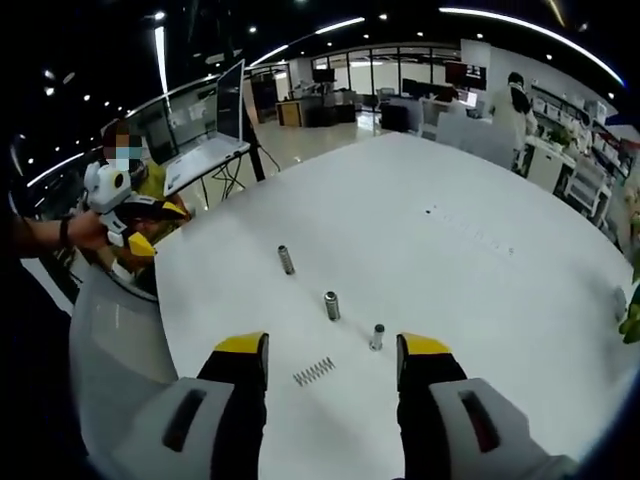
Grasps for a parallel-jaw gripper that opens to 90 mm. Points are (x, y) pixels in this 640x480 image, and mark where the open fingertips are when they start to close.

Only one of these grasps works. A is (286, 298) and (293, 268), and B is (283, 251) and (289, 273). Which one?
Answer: B

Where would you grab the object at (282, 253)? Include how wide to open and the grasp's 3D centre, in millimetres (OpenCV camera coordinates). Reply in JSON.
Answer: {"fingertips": [[282, 275], [290, 249]], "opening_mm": 57, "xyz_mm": [-70, 28, 344]}

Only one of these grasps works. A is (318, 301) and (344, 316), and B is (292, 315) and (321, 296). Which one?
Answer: A

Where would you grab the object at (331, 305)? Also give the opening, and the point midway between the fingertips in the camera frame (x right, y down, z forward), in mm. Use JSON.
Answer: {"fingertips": [[323, 313], [340, 301]], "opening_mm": 30, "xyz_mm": [4, 84, 273]}

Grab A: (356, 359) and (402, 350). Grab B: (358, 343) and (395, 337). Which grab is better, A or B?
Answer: B

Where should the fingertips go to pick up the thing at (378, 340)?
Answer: [[359, 331], [394, 345]]

